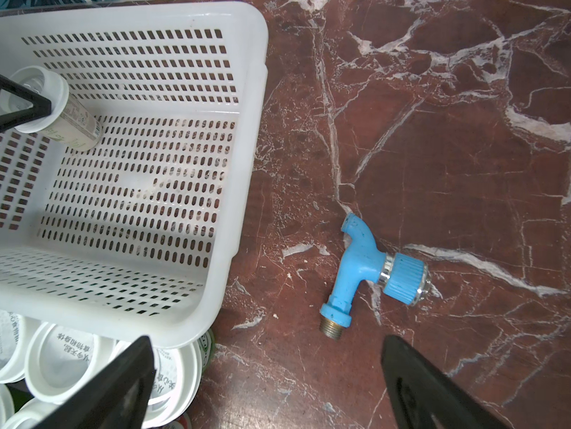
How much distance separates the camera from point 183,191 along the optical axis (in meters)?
0.281

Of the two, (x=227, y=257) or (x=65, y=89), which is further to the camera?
(x=65, y=89)

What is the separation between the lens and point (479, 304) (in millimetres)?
235

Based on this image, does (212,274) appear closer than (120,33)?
Yes

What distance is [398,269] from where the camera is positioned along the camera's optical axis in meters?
0.215

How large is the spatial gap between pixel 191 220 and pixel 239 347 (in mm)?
138

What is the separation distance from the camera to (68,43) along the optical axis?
24.6 centimetres

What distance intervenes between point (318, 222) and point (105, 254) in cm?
25.4

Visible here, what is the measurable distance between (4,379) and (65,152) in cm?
25.9

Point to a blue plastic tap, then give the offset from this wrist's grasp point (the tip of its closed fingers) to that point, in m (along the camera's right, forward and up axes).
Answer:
(366,267), offset (0.080, 0.130, 0.005)

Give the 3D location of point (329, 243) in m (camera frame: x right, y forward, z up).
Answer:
(0.045, 0.259, -0.028)

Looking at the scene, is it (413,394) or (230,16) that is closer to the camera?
(413,394)

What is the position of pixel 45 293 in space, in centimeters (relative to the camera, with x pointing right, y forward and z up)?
(-18.5, 17.1, -5.7)

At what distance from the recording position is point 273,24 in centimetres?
33.0

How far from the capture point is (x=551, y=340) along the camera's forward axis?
225 mm

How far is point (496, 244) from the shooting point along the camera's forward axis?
245 mm

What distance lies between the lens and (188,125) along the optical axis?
0.303m

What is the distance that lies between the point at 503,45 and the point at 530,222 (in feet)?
0.621
